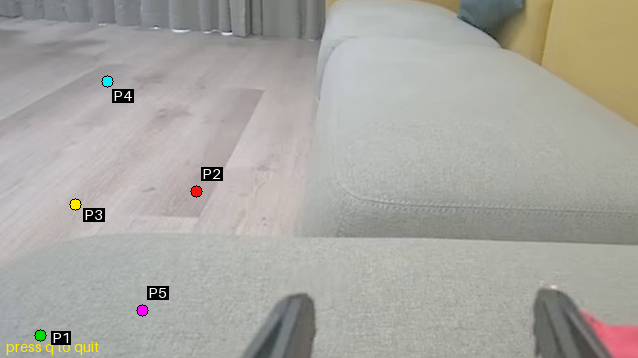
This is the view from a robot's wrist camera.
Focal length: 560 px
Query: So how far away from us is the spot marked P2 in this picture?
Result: 148 centimetres
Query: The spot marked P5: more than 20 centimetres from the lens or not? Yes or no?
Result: yes
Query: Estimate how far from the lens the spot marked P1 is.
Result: 35 centimetres
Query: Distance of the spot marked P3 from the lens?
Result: 140 centimetres
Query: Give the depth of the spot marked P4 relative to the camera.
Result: 249 centimetres
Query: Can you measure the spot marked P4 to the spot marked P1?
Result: 229 centimetres
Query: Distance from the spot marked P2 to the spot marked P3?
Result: 27 centimetres
